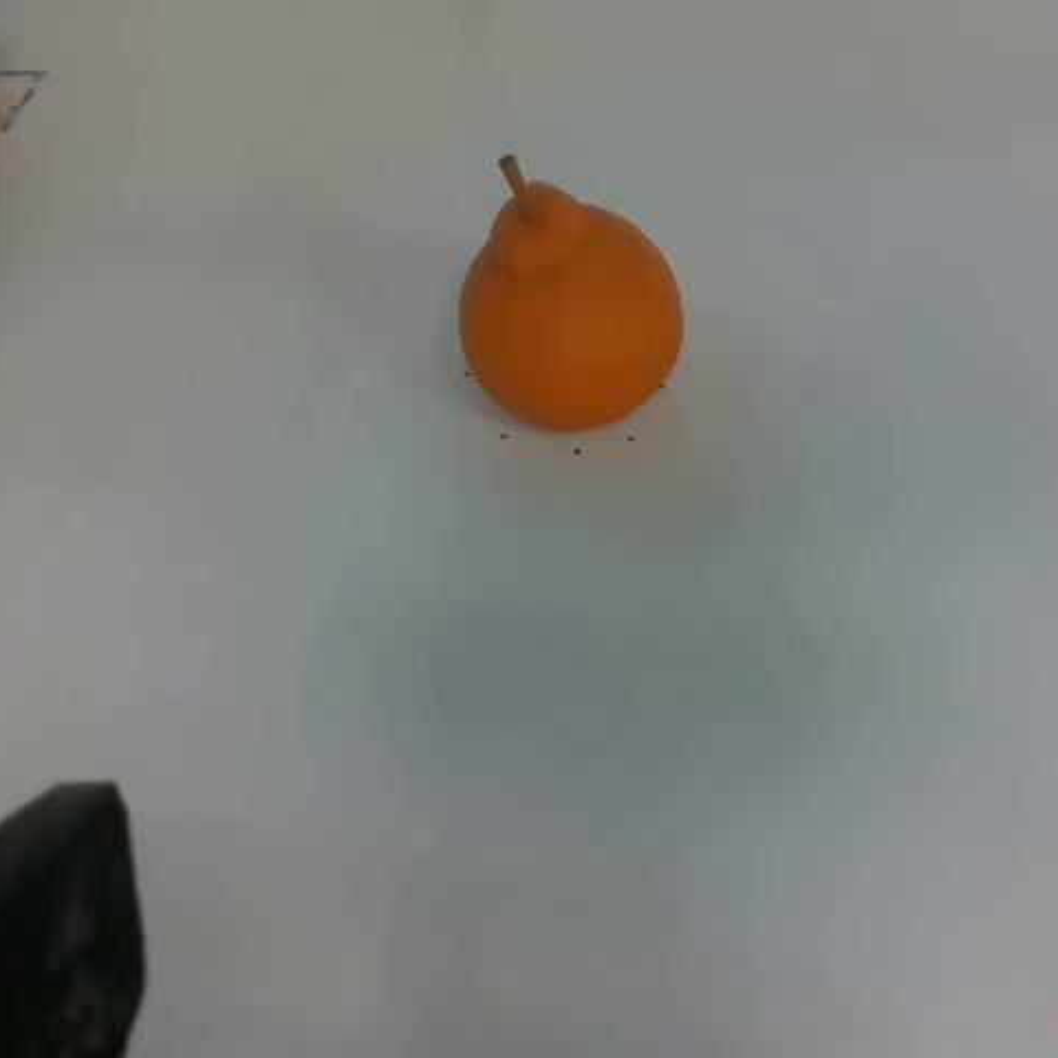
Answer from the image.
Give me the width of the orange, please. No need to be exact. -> 0.07 m
